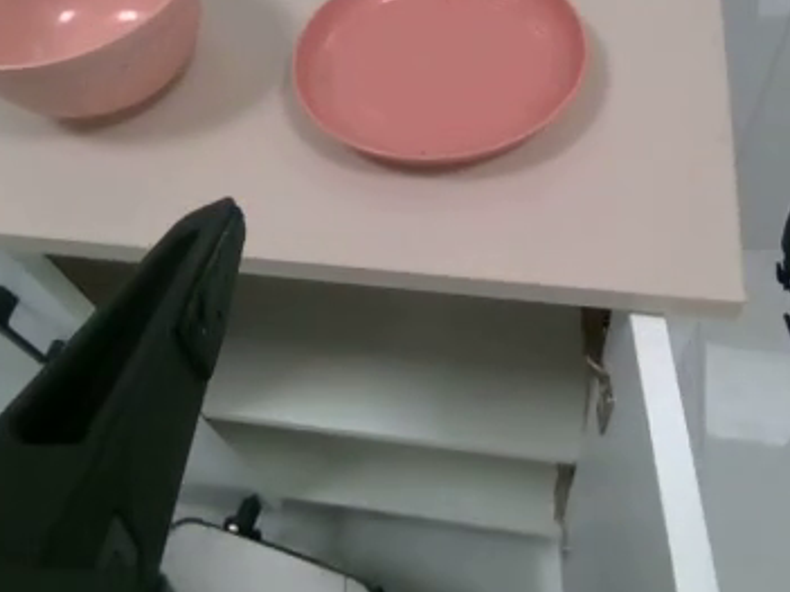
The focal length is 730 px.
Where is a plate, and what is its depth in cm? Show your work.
Location: (437, 57)
Opposite edges: (293, 63), (588, 63)
Span in pixels = 588 - 293 = 295 px
Real span ≈ 16.9 cm
Distance from the camera = focal length * real span / span in pixels = 730 * 16.9 / 295 = 41.8 cm
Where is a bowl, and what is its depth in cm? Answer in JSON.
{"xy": [61, 5], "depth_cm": 45.5}
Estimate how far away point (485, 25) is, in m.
0.447
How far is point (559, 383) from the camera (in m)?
0.690
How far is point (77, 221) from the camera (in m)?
0.386
